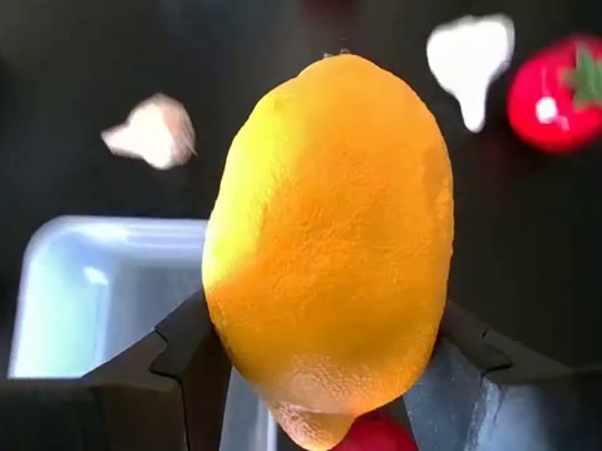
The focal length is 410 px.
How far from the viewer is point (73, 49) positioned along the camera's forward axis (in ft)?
1.06

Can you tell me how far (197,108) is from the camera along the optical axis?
31.8 centimetres

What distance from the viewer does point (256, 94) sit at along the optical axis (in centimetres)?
32.3

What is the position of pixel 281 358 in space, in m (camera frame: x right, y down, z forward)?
(-0.004, 0.024, 0.073)

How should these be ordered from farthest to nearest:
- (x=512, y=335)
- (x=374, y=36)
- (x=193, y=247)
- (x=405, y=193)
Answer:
(x=374, y=36), (x=512, y=335), (x=193, y=247), (x=405, y=193)

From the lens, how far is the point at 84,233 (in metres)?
0.23

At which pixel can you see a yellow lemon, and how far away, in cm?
(327, 238), 6.8 cm

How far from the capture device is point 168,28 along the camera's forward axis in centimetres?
33.2

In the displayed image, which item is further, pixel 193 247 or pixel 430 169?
pixel 193 247

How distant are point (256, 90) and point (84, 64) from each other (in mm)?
144

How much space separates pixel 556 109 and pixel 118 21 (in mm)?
338

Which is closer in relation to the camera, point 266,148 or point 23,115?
point 266,148

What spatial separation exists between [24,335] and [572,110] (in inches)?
13.91

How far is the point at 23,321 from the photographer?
0.680 feet

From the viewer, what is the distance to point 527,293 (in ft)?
0.99

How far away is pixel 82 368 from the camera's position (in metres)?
0.26

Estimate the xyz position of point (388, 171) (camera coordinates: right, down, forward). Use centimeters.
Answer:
(1.4, -0.9, 6.8)
